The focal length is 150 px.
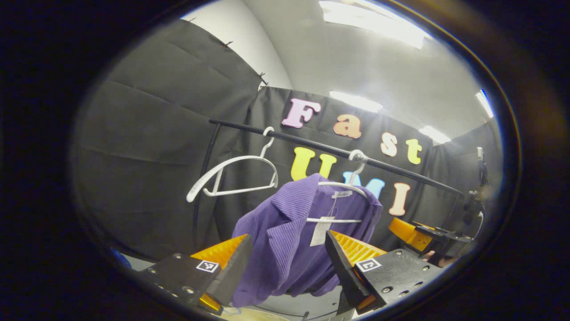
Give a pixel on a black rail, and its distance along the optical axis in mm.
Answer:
(321,145), 349 mm

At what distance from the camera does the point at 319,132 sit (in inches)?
45.34

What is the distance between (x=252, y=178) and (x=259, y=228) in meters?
0.889

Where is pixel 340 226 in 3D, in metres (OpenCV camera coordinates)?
(0.147, 0.193, 0.322)

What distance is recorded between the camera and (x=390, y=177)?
92.1cm

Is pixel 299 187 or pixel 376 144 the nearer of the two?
pixel 299 187

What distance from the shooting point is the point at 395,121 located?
3.388ft

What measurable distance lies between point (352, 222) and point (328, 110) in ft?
3.732

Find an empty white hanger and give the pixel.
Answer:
[236, 174]

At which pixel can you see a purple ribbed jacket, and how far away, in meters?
(291, 240), 0.185 meters

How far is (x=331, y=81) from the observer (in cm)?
246.5

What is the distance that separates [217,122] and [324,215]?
48.3 centimetres

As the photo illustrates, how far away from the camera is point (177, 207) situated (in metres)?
0.708

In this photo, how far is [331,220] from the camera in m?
0.299

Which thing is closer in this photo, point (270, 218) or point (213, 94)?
point (270, 218)

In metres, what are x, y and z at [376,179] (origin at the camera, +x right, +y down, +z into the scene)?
(0.708, 0.150, 0.945)

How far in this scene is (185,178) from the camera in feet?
2.538

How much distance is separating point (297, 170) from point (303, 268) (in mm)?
856

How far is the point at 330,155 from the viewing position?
1.088 meters

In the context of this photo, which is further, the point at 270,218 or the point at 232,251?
the point at 270,218
